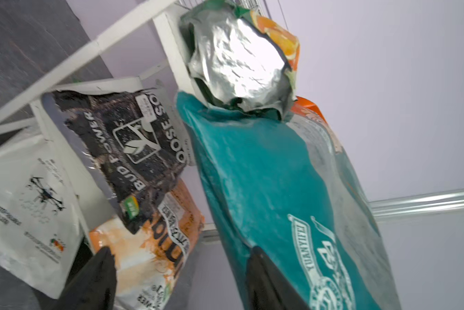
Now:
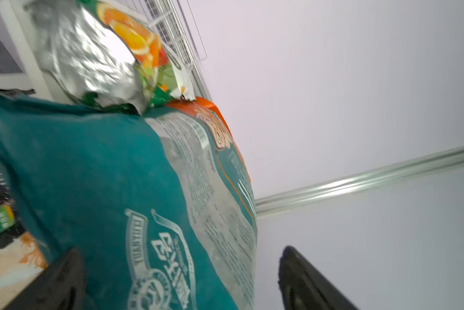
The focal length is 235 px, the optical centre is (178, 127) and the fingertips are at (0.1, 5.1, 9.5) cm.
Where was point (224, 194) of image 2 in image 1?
[351, 202]
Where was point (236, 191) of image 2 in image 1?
[359, 200]
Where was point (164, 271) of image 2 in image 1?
[334, 280]
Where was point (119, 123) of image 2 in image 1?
[273, 129]
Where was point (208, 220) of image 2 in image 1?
[346, 230]
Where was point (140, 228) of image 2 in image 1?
[305, 235]
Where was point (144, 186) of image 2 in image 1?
[300, 192]
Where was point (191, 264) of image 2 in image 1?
[346, 275]
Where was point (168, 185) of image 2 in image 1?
[319, 192]
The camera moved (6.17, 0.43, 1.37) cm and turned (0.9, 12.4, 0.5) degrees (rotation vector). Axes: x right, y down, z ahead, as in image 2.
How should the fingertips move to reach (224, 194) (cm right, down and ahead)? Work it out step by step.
Match in image 1: (351, 202)
Lens distortion: small
Corrected for the turn = (351, 202) rotated by (-0.9, -12.4, -0.5) degrees = (284, 196)
Disparity in x = 284 - 224 = 60 px
Pixels from centre = 284 - 178 = 106 px
Depth = (focal length * move right - pixels from centre * move ahead) / disparity = (235 * 6.17 - 106 * 1.37) / 60 = (1449.95 - 145.22) / 60 = 1304.73 / 60 = 21.7 cm
Right of the camera ~ 4.3 cm
Down from the camera ~ 5.7 cm
From the fingertips = (right, down, depth) - fingertips = (4.3, 5.7, 21.7) - (0.1, 5.1, 9.5) = (4.2, 0.6, 12.2) cm
Between the fingers? no
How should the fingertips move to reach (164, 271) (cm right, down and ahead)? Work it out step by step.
Match in image 1: (334, 280)
Lens distortion: small
Corrected for the turn = (334, 280) rotated by (-0.9, -12.4, -0.5) degrees = (271, 267)
Disparity in x = 271 - 164 = 107 px
Pixels from centre = 271 - 178 = 93 px
Depth = (focal length * move right - pixels from centre * move ahead) / disparity = (235 * 6.17 - 93 * 1.37) / 107 = (1449.95 - 127.41) / 107 = 1322.54 / 107 = 12.4 cm
Right of the camera ~ -0.7 cm
Down from the camera ~ 7.1 cm
From the fingertips = (right, down, depth) - fingertips = (-0.7, 7.1, 12.4) - (0.1, 5.1, 9.5) = (-0.8, 2.0, 2.9) cm
Between the fingers? no
